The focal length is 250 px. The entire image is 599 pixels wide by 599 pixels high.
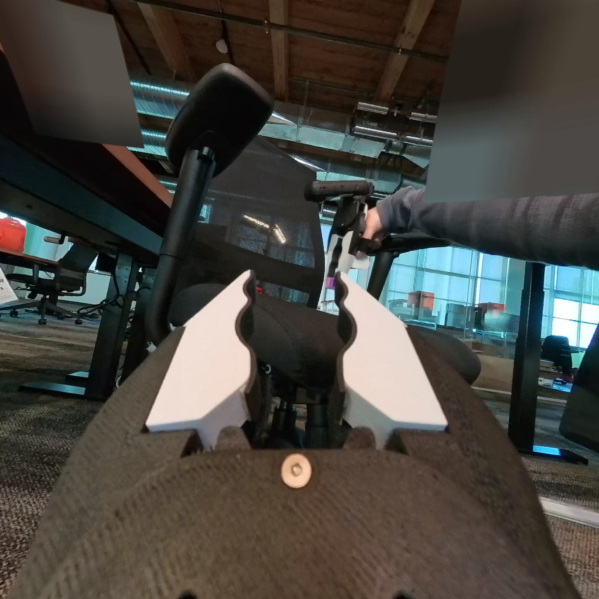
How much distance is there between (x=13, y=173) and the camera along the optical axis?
31.6 cm

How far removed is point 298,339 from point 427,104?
165.58 inches

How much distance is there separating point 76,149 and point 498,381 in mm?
3660

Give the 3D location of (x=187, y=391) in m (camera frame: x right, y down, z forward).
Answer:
(-0.031, 0.026, 0.070)

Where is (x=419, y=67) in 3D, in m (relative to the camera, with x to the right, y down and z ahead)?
(1.362, -2.634, 2.854)

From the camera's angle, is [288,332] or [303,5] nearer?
[288,332]

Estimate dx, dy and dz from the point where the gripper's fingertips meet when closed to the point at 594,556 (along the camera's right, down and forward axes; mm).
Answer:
(699, 625, 444)

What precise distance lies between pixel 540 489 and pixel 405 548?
50.95 inches

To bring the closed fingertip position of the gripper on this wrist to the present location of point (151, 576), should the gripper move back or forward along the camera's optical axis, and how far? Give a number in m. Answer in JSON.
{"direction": "back", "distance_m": 0.114}

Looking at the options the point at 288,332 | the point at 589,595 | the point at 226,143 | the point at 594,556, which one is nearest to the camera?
the point at 288,332

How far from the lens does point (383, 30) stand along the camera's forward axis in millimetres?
2553

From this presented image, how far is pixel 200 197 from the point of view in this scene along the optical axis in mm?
395

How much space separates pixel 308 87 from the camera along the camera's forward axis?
3.231 m

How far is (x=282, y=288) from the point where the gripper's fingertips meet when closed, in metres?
0.596

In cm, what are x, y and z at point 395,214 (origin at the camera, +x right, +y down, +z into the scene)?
(17.7, -15.6, 46.3)

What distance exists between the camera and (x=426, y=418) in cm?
6.4

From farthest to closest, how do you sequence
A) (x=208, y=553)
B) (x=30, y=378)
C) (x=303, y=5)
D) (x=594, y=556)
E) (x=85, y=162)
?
(x=303, y=5)
(x=30, y=378)
(x=594, y=556)
(x=85, y=162)
(x=208, y=553)

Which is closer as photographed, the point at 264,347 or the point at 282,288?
the point at 264,347

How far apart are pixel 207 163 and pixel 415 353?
0.414 m

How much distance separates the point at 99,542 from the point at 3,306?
4042 millimetres

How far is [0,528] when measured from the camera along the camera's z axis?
446 mm

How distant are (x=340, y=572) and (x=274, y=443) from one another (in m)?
0.509

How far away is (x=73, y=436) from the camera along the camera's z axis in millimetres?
753

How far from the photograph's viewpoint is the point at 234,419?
0.068 metres

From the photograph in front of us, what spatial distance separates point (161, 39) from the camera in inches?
105.34

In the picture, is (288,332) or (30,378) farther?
(30,378)

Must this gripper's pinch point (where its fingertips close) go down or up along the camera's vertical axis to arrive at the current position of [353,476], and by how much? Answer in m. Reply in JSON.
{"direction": "down", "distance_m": 0.050}
